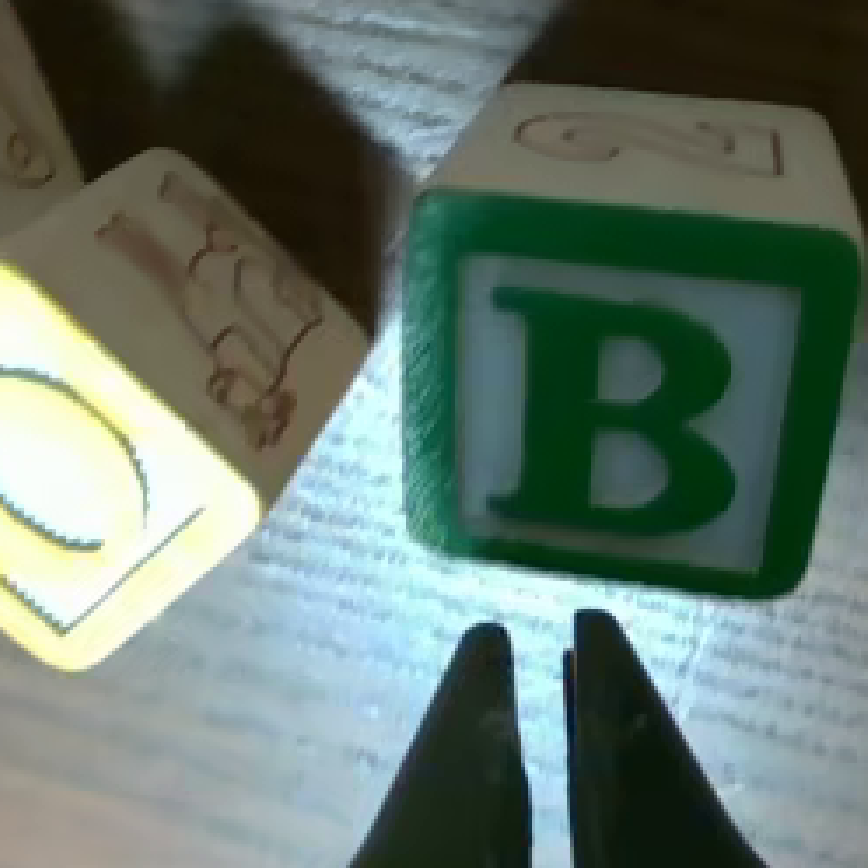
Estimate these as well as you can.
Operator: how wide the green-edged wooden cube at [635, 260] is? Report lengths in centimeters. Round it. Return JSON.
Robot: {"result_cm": 3}
